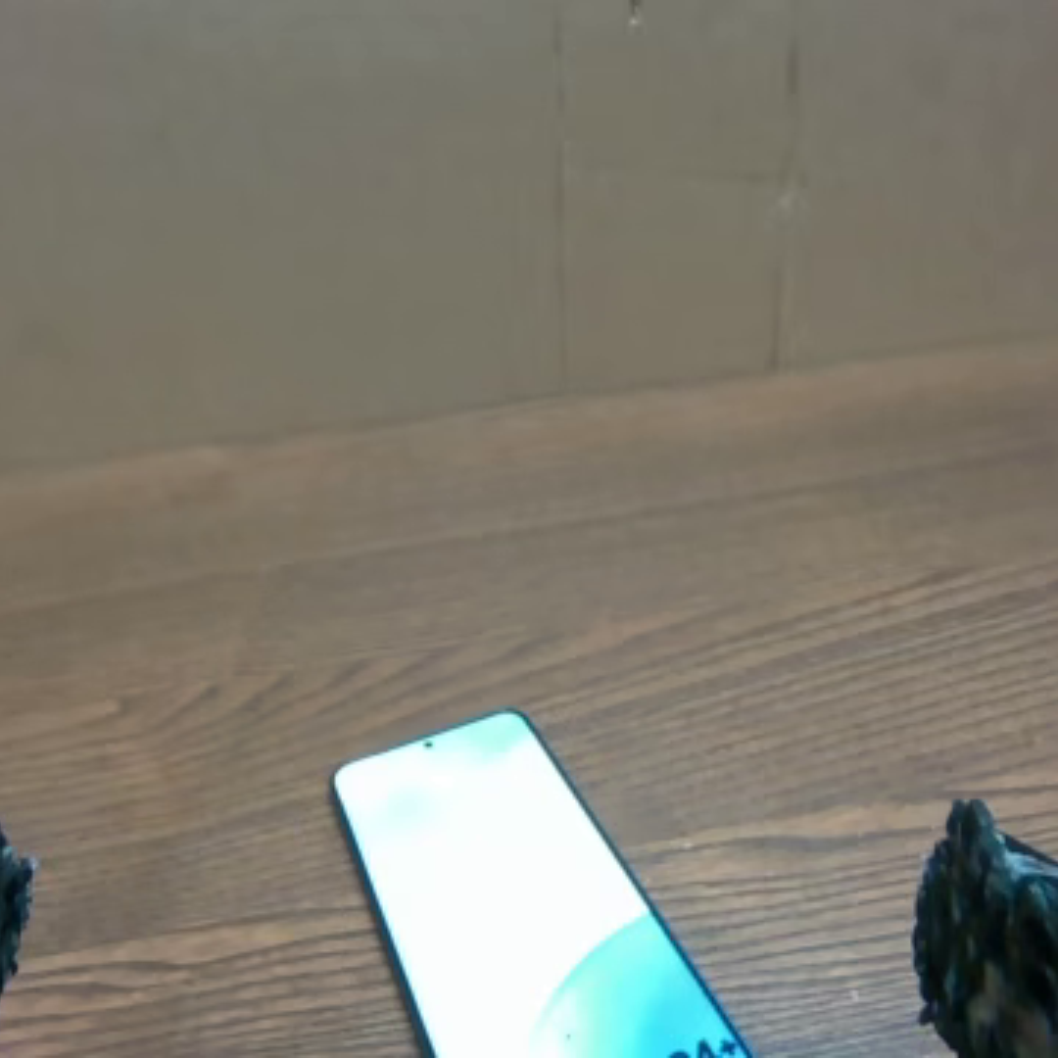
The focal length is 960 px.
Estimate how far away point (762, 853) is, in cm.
30.2
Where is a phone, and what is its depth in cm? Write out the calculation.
Position in the image: (545, 965)
Edges: (409, 1001), (622, 859)
Apparent size = √((622 − 409)² + (1001 − 859)²) = 256 px
True size ≈ 7.6 cm
Distance from the camera = focal length × true size / apparent size = 960 × 7.6 / 256 = 28.5 cm
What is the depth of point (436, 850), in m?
0.304
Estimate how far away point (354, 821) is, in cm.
31.7
